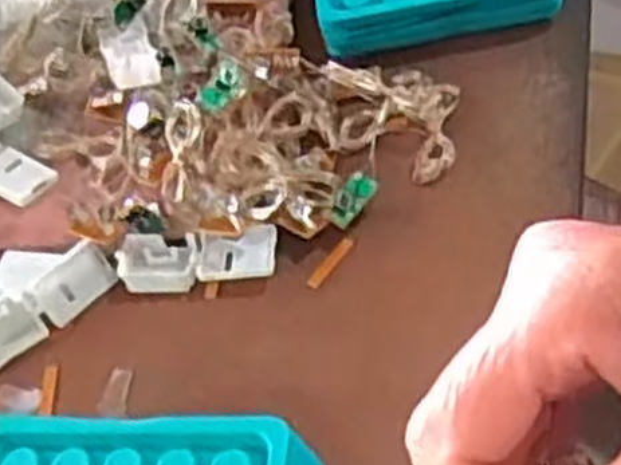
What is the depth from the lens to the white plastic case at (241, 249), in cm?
37.4
